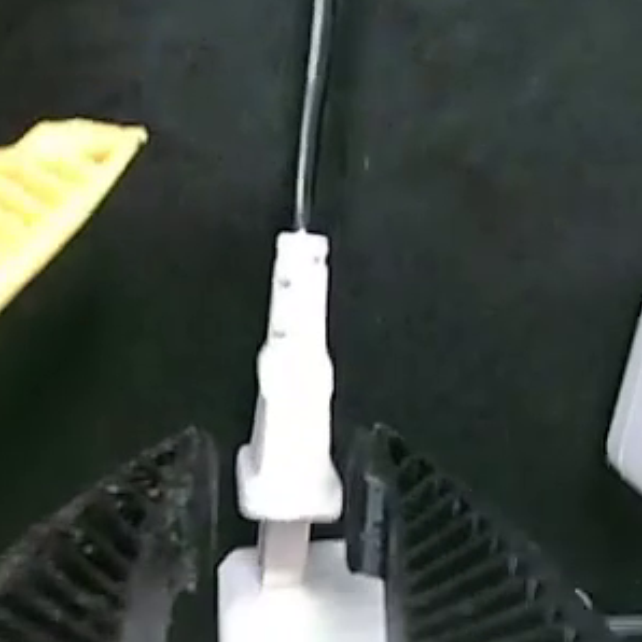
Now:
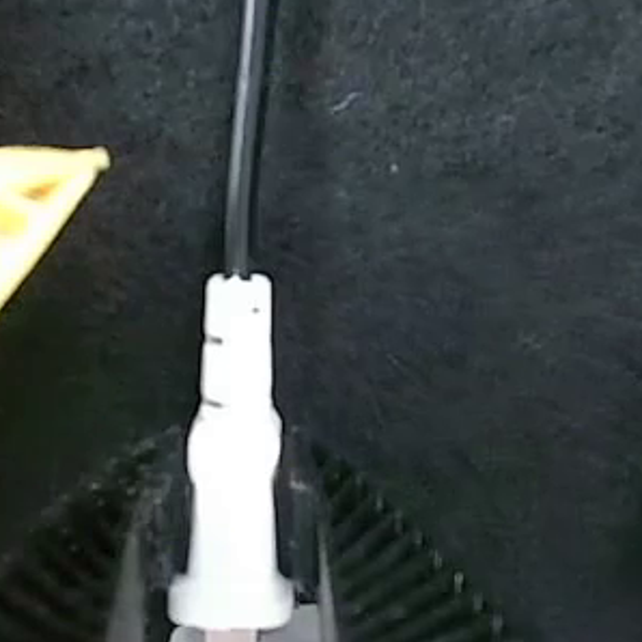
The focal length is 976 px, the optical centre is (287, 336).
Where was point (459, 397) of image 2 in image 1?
[434, 353]
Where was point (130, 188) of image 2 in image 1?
[158, 183]
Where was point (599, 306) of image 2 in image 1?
[542, 270]
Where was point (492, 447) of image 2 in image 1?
[464, 394]
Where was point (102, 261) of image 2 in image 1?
[135, 252]
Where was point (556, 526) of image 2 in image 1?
[523, 462]
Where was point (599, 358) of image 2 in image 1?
[546, 314]
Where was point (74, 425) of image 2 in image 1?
[114, 393]
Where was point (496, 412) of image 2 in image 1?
[465, 364]
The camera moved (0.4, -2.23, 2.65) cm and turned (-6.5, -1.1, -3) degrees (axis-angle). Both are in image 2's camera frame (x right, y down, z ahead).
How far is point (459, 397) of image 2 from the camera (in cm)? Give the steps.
Same point in image 1: (434, 353)
Lens distortion: small
Corrected for the turn = (434, 353) rotated by (6.5, 1.1, 3) degrees = (456, 250)
Shift in y = 250 - 397 = -147 px
Pixels from centre = 250 - 336 = -86 px
Depth = (focal length × move down - pixels from centre × move ahead) / shift = (976 × (-2.23) - (-86) × 2.65) / (-147) = (-2176.48 - (-227.9)) / (-147) = -1948.58 / (-147) = 13.3 cm
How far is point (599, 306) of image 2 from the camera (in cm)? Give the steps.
Same point in image 1: (542, 270)
Lens distortion: small
Corrected for the turn = (542, 270) rotated by (6.5, 1.1, 3) degrees = (572, 171)
Shift in y = 171 - 306 = -135 px
Pixels from centre = 171 - 336 = -165 px
Depth = (focal length × move down - pixels from centre × move ahead) / shift = (976 × (-2.23) - (-165) × 2.65) / (-135) = (-2176.48 - (-437.25)) / (-135) = -1739.23 / (-135) = 12.9 cm
